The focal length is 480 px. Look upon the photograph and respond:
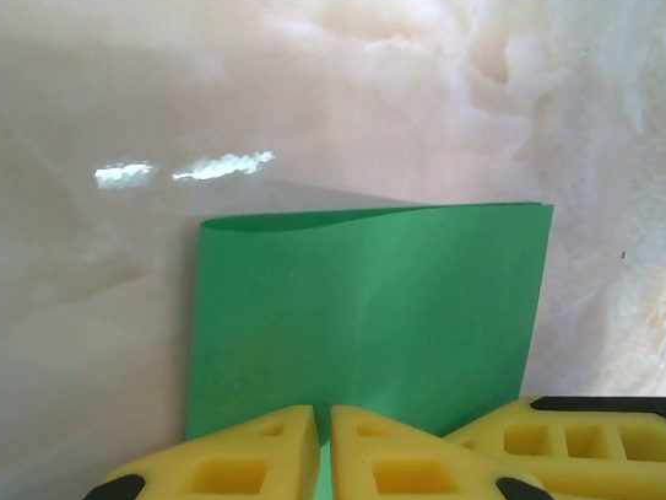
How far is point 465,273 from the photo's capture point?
0.112 metres

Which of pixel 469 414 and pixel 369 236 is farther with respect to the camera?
pixel 469 414

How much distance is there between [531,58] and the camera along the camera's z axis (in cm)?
11.1

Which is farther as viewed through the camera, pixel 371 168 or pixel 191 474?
pixel 371 168

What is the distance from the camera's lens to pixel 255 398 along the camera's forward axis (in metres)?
0.085

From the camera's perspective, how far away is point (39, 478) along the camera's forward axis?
0.218 feet

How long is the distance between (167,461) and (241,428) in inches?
0.56

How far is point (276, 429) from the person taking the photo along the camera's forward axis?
0.080m

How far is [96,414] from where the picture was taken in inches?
2.72

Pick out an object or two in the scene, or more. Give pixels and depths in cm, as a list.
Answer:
- green paper sheet [372, 308]: 9.7 cm
- marble-look tabletop [77, 112]: 6.0 cm

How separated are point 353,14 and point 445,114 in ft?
0.094

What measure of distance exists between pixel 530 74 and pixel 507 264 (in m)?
0.045

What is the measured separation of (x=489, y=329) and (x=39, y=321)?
9.9 cm

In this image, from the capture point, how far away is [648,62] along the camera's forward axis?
0.467 ft

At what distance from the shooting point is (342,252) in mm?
89

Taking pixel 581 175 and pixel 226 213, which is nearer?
pixel 226 213

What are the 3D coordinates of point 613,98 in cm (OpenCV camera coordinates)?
(7.8, -4.2, 13.6)

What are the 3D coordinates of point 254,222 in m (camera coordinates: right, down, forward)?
(-0.013, -0.004, 0.078)
